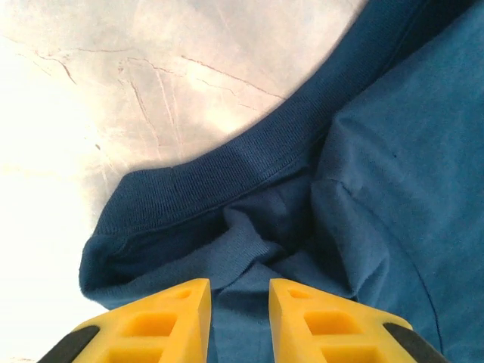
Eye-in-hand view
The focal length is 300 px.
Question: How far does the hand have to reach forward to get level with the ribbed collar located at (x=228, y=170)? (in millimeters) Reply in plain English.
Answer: Along where the gripper points, the separation between its tips and the ribbed collar located at (x=228, y=170) is 46 mm.

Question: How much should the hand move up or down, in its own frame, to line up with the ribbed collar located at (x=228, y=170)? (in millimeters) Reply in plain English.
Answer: The up/down offset of the ribbed collar located at (x=228, y=170) from the tool axis, in gripper coordinates, is 22 mm up.

